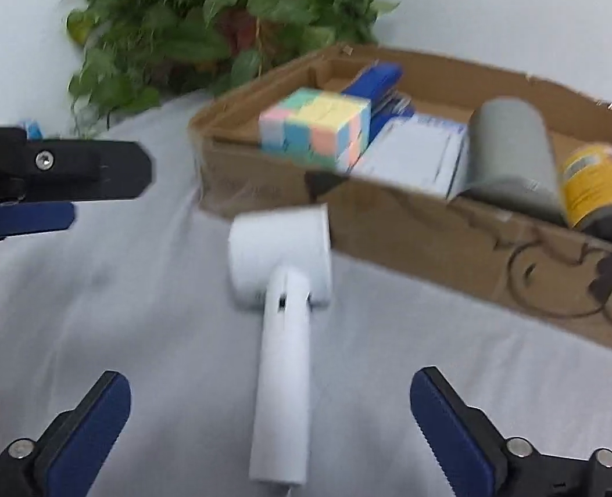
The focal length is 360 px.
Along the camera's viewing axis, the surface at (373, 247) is 23.9 centimeters out.
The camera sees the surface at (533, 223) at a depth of 16.6 centimeters.
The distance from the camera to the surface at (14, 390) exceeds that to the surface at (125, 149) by 8.2 centimeters.
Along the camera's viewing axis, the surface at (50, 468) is 5.0 centimeters out.
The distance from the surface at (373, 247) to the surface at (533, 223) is 10.8 centimeters.
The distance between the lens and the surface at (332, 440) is 16.4 centimeters.
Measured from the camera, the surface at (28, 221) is 14.0 centimeters away.
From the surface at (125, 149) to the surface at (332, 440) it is 16.2 centimeters.
